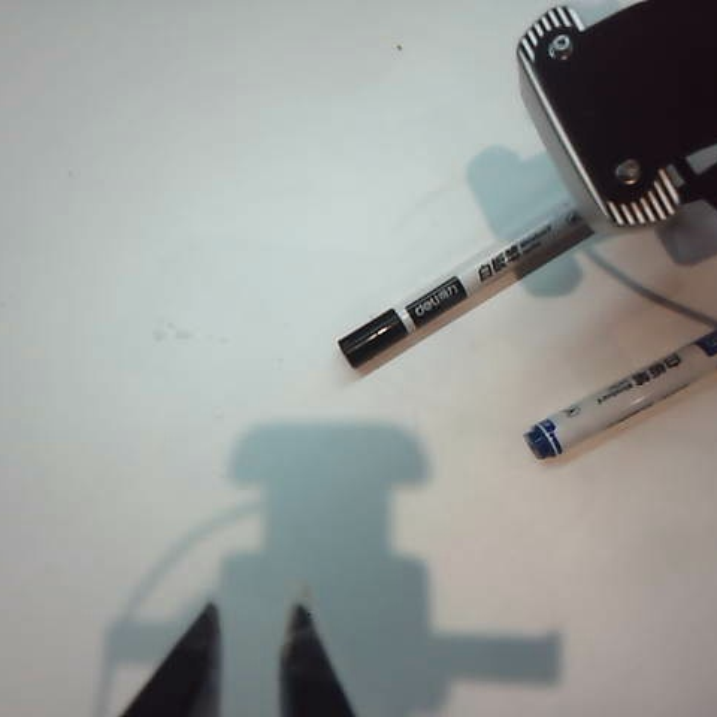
the blue cap located at column 538, row 441 horizontal offset from tool tip - Right by 10.2cm
